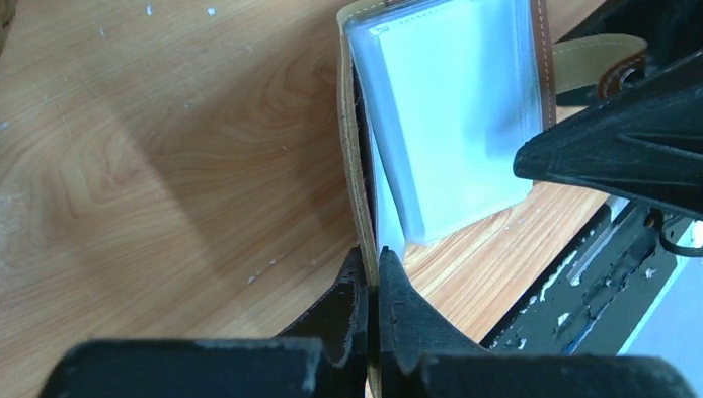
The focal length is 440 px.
In the comparison between the worktop at (143,161) and pixel (607,20), the closer to the camera is the worktop at (143,161).
Measured from the camera, the holder at (448,101) is 151 mm away.
The distance between the camera and pixel (211,234) comes out to 153 mm.
The range from the camera to pixel (24,10) is 119 mm.
A straight line from the worktop at (143,161) to the holder at (448,101) would be 101 mm long.
